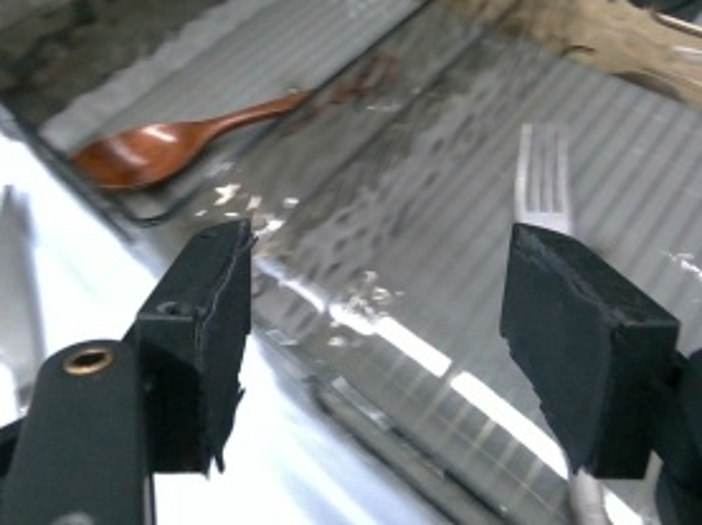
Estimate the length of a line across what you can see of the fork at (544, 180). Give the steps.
Physical size: about 2.5 cm
Endpoints: (515, 180), (568, 180)
Size in pixels = 568 - 515 = 53 px
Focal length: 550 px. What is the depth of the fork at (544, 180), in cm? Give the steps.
Depth = focal length * physical size / size in pixels = 550 * 2.5 / 53 = 25.9 cm
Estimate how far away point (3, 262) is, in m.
0.268
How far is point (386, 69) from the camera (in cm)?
23.7
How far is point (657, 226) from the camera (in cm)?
24.5
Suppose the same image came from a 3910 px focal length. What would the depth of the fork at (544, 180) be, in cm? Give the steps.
Depth = focal length * physical size / size in pixels = 3910 * 2.5 / 53 = 184.4 cm
